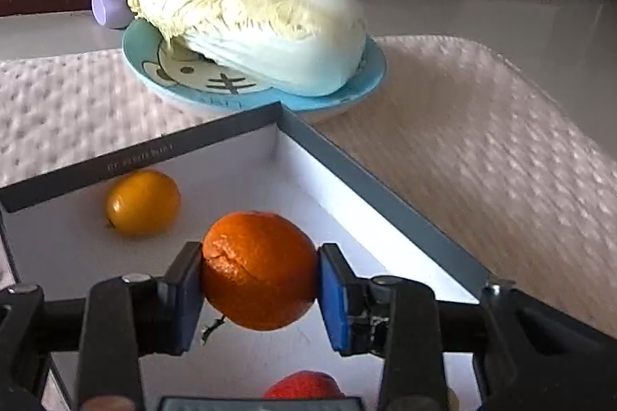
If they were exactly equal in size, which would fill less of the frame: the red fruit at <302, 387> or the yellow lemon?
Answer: The yellow lemon.
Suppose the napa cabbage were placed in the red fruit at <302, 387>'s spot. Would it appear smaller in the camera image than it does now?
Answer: No.
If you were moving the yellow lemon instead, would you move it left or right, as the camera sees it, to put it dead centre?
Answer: Right.
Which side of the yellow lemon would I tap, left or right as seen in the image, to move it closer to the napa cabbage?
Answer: Left.
